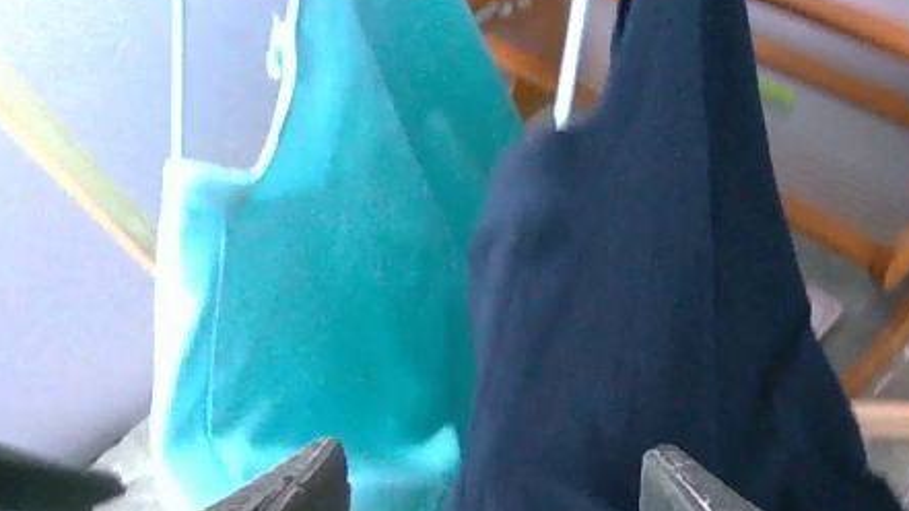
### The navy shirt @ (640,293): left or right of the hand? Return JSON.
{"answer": "right"}

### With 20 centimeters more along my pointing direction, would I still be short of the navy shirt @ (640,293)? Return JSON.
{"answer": false}

